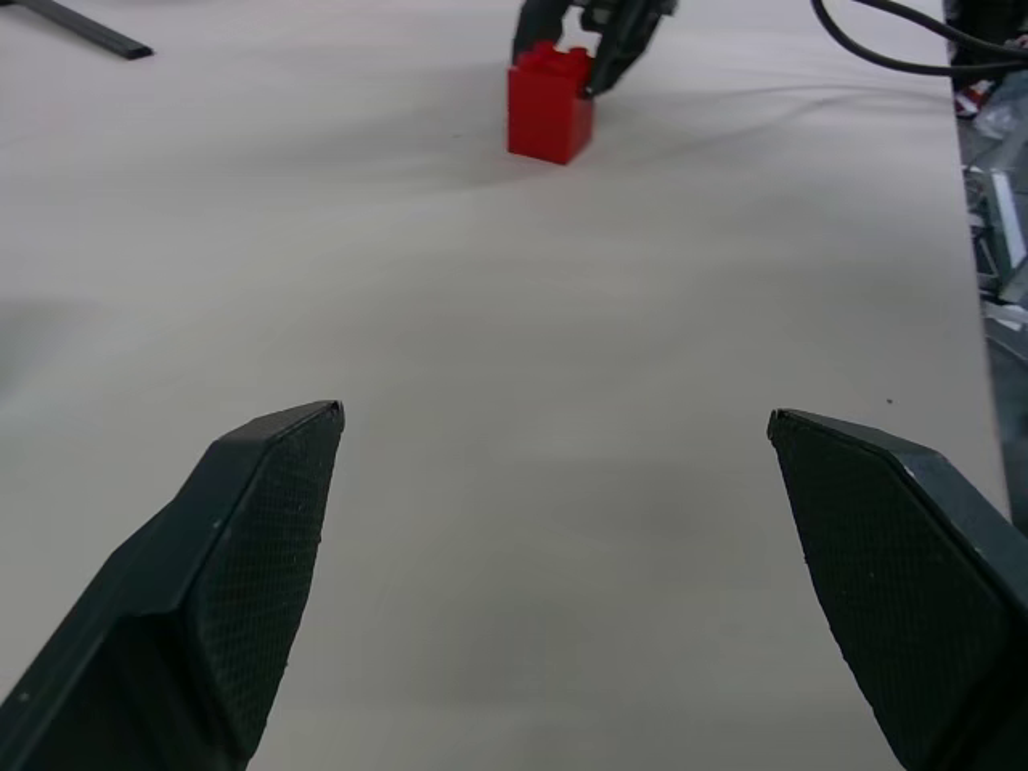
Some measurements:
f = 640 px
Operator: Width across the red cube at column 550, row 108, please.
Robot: 4 centimeters
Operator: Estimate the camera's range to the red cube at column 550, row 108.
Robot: Depth: 28 centimeters.
